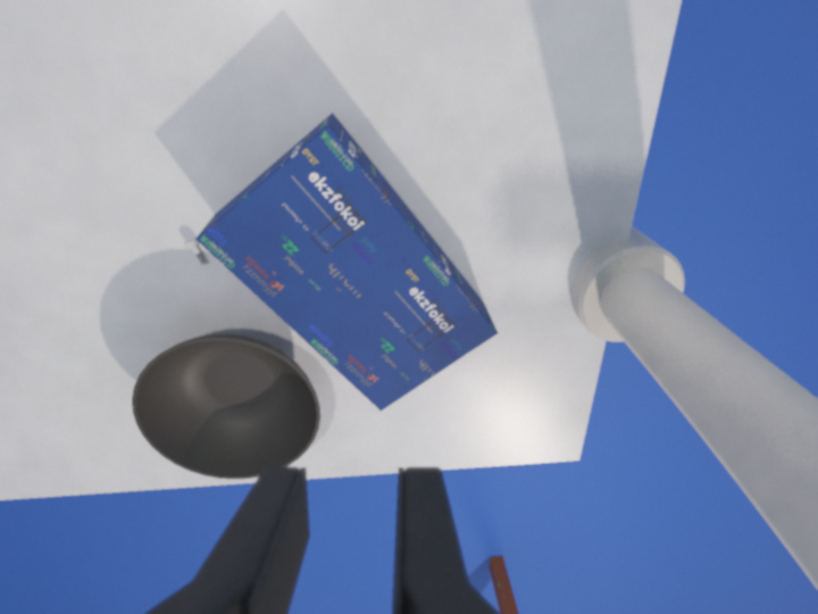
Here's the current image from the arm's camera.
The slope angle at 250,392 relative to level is 0 degrees.
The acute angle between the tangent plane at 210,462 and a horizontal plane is 67 degrees.
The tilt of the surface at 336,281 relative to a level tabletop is 0 degrees.
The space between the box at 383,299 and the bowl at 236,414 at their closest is 2.2 cm.
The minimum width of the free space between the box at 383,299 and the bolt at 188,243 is 2.3 cm.
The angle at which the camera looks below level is 61 degrees.
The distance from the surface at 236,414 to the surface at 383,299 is 19.7 cm.
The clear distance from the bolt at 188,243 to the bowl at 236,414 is 5.3 cm.
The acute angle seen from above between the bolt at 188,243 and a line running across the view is 69 degrees.
